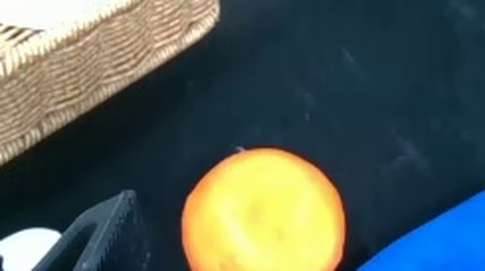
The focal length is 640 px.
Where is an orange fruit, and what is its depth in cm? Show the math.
Position in the image: (264, 214)
Edges: (183, 231), (343, 231)
Apparent span = 343 - 183 = 160 px
True span ≈ 7.0 cm
Distance from the camera = focal length · true span / apparent span = 640 · 7.0 / 160 = 28.0 cm
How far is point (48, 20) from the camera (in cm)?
32.4
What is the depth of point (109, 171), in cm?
31.6
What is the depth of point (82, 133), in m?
0.320
